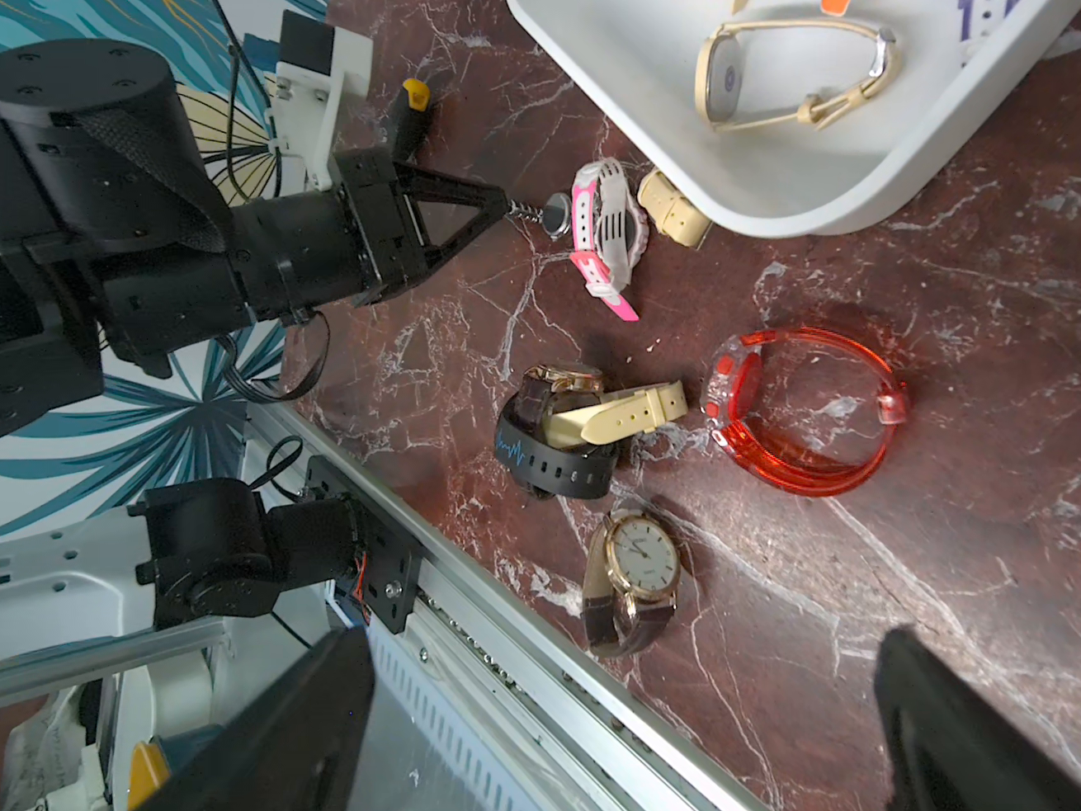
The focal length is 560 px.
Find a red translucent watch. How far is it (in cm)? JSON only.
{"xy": [777, 459], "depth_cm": 24.6}
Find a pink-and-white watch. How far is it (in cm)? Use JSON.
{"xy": [606, 215], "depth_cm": 28.3}
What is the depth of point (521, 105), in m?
0.378
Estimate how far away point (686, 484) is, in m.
0.281
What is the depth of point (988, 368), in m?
0.201
